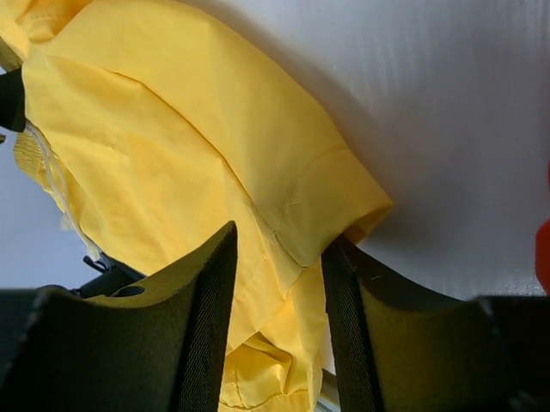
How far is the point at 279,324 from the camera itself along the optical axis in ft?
0.669

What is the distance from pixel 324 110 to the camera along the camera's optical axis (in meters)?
0.135

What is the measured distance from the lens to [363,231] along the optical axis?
0.135 meters

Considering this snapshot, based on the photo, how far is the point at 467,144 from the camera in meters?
0.093

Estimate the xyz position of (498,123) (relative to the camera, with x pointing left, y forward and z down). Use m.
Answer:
(-0.056, 0.085, -0.022)

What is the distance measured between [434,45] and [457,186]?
0.132 ft

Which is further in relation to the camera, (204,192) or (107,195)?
(107,195)

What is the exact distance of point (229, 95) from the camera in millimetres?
153

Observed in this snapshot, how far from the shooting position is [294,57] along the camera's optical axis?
122 mm

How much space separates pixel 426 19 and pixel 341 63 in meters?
0.029

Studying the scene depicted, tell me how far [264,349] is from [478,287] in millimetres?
157

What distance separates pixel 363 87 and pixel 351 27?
1.8cm

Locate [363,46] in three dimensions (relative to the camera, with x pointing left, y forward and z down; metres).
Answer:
(-0.026, 0.102, -0.049)

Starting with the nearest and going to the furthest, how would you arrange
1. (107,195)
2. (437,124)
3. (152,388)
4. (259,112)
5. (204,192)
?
(152,388) → (437,124) → (259,112) → (204,192) → (107,195)

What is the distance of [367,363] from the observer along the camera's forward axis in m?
0.082

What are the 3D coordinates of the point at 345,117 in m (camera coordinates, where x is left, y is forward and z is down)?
(-0.023, 0.118, -0.032)

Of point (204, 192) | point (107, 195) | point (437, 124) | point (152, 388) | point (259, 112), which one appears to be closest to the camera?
point (152, 388)

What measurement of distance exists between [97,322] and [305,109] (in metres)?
0.111

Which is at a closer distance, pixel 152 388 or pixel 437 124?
pixel 152 388

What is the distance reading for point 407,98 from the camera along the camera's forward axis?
3.88 inches

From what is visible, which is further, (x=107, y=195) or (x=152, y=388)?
(x=107, y=195)

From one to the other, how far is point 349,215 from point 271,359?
14.0 centimetres

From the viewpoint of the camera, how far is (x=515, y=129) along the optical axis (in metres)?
0.083
